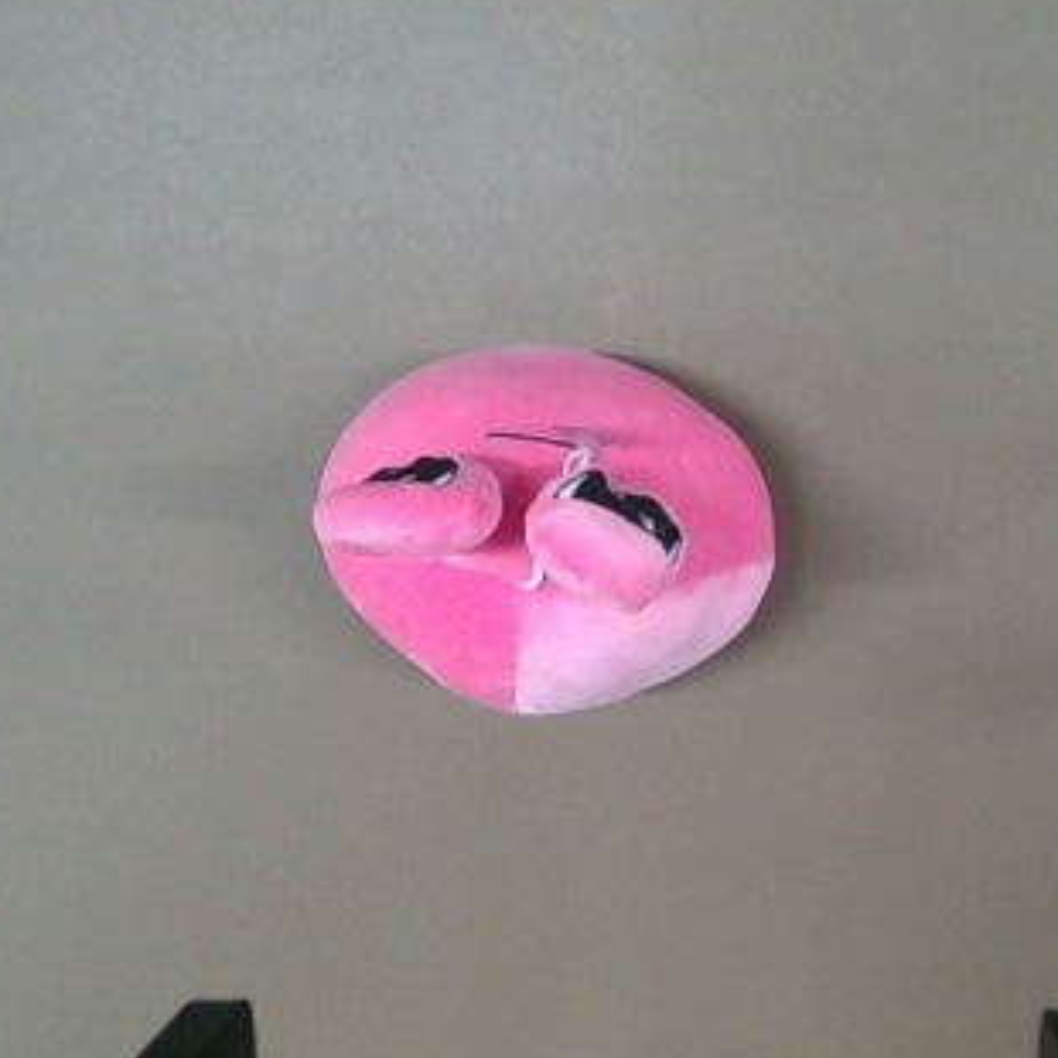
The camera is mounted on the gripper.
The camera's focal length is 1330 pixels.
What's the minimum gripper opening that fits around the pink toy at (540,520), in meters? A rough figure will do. 0.16 m
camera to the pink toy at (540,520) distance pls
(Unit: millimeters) 432 mm
